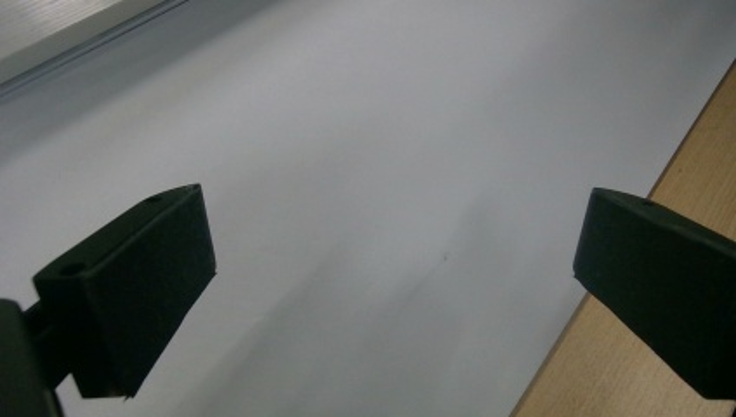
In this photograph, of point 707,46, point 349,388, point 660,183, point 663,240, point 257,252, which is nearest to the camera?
point 663,240

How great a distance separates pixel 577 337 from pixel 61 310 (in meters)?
0.136

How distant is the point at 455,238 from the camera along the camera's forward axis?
141mm

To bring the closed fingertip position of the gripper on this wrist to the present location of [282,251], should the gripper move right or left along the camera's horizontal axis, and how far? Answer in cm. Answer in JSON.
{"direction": "left", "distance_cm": 4.1}

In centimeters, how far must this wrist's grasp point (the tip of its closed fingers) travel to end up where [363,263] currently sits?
3.2

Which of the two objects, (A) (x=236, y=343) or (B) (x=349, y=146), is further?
(B) (x=349, y=146)

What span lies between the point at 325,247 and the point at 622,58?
0.598ft

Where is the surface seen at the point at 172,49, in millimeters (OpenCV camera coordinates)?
(-102, -83, 195)

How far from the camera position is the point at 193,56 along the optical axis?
19.3cm

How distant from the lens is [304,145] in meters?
0.163

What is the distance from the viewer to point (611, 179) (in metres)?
0.155

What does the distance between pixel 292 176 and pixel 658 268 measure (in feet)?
0.405

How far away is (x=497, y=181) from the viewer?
154mm

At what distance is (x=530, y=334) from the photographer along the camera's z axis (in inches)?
4.84

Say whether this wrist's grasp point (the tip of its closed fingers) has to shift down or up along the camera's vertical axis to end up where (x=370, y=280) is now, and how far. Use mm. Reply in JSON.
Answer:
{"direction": "down", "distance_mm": 23}

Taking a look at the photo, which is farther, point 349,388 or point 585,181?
point 585,181

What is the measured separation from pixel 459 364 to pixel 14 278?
156 millimetres

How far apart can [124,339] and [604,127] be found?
0.630 feet

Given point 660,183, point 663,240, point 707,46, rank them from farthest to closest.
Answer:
point 707,46, point 660,183, point 663,240

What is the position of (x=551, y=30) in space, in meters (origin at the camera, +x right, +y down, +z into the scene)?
(0.100, -0.097, 0.204)

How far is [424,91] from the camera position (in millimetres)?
180

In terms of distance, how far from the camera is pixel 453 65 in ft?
0.622

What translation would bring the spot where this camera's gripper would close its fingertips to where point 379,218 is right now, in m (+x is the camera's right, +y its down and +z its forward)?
(-0.006, 0.002, 0.034)

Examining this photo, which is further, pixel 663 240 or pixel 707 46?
pixel 707 46

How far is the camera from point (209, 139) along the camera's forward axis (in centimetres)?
16.5

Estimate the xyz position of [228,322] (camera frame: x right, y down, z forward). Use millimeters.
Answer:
(-46, 38, 124)

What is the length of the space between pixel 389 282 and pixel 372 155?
0.185 feet
